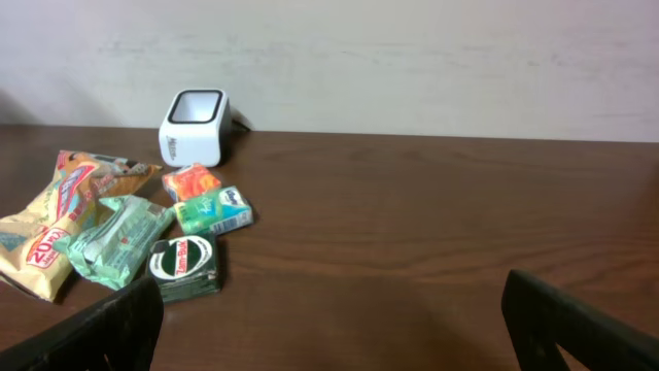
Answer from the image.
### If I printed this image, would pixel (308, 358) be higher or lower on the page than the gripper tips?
Pixel (308, 358) is lower in the image.

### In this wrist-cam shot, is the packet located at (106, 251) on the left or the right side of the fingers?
Going by the photo, left.

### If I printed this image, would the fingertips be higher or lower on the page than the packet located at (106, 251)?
In the image, the fingertips appear lower than the packet located at (106, 251).

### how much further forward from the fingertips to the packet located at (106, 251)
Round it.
0.17 m forward.

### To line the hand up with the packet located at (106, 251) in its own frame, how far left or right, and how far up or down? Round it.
Shift 0.20 m left and 0.11 m down.

